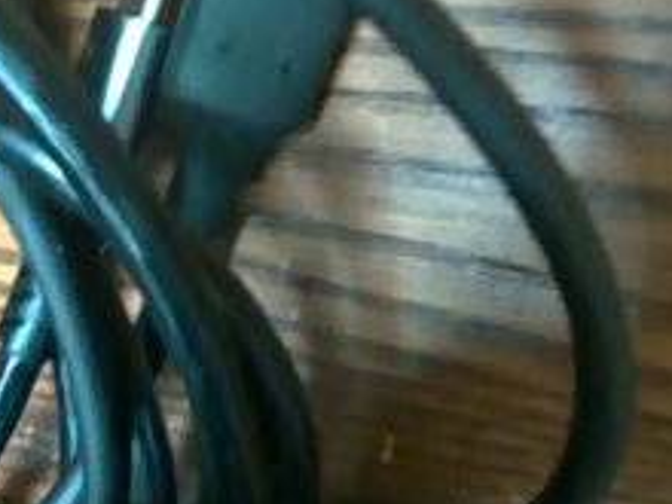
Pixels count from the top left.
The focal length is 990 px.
Tell me how far it is between pixel (68, 169) and pixel (435, 233).
A) 0.036 m B) 0.019 m
Answer:
A
Pixel (343, 474) — depth?
A) 0.104 m B) 0.460 m C) 0.219 m D) 0.966 m
Answer:
A
I want to know how far pixel (545, 273) is from the camera.
A) 0.192 m B) 0.045 m C) 0.093 m
Answer:
C
Quick sanity check: pixel (542, 132) more than 0.1 m out from the camera?
A) Yes B) No
Answer:
B
What's the straight distance from pixel (542, 132) over to pixel (493, 310)? In m, please.
Answer:
0.018 m
